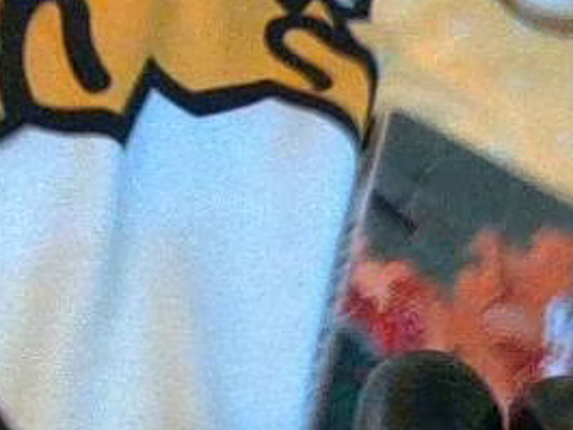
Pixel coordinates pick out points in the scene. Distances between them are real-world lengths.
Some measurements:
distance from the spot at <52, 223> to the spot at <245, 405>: 5 centimetres
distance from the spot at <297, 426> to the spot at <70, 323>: 4 centimetres
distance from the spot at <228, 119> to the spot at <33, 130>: 4 centimetres
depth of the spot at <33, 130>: 17 centimetres
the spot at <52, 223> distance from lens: 16 centimetres
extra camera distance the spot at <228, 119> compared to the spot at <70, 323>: 4 centimetres
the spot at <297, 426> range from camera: 16 centimetres
